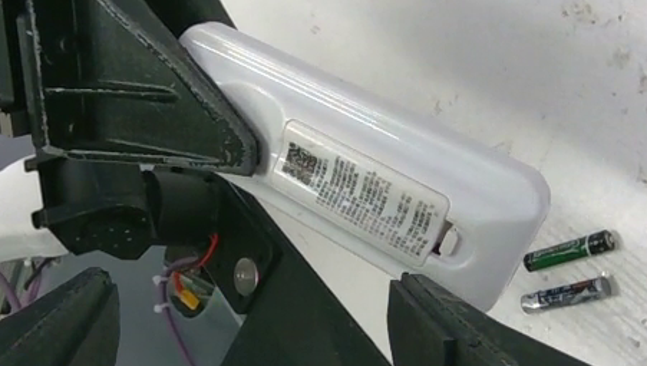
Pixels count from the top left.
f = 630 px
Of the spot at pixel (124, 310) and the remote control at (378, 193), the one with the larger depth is the spot at pixel (124, 310).
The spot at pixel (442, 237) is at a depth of 0.178 metres.
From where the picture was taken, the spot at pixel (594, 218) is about 0.314 metres away.
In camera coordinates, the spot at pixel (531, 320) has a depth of 0.332 metres.
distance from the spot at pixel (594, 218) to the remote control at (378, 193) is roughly 0.174 metres
